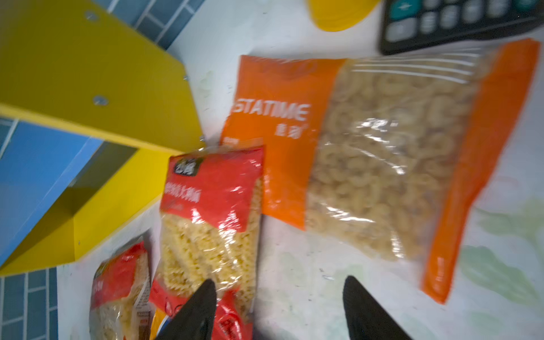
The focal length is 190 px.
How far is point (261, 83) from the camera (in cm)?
22.0
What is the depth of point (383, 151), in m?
0.17
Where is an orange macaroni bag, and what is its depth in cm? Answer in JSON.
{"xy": [384, 135], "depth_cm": 16.4}
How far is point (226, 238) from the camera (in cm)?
21.0
